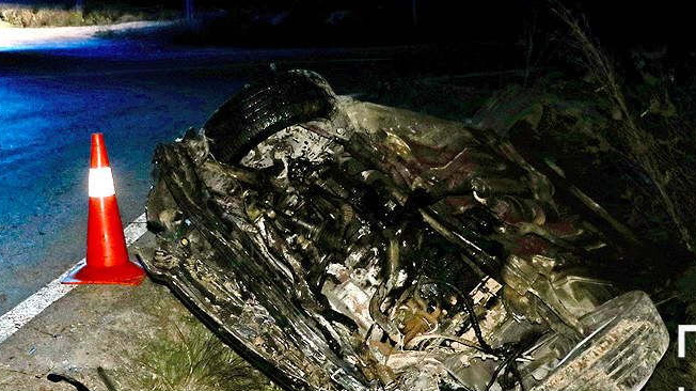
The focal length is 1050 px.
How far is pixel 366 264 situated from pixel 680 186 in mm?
2248

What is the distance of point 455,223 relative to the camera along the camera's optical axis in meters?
3.93

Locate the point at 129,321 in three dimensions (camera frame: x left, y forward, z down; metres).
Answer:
(1.10, 5.27, 0.63)

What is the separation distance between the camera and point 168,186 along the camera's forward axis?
4.50m

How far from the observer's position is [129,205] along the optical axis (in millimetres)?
7690

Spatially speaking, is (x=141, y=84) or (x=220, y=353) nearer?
(x=220, y=353)

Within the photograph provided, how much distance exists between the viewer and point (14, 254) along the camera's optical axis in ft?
21.1

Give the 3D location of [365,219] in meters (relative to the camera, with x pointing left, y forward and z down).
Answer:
(-0.07, 3.96, 0.09)

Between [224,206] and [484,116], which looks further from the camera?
[484,116]

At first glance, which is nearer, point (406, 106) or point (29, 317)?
point (29, 317)

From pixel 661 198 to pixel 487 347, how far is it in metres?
1.82

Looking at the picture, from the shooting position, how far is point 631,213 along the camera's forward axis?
5.08 meters

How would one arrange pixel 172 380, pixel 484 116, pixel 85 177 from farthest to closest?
pixel 85 177, pixel 484 116, pixel 172 380

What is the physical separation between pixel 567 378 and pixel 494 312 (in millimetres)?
342

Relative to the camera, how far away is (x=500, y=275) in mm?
3794

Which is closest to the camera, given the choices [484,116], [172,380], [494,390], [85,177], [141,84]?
[494,390]

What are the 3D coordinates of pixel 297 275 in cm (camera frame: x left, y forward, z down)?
(19, 394, 30)

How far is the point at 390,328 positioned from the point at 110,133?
7.56m

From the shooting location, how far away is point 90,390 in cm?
439

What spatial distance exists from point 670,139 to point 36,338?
350cm

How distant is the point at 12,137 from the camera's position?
10.6m

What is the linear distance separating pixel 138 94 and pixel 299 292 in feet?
34.4

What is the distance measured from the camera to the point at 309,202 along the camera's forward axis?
13.5ft
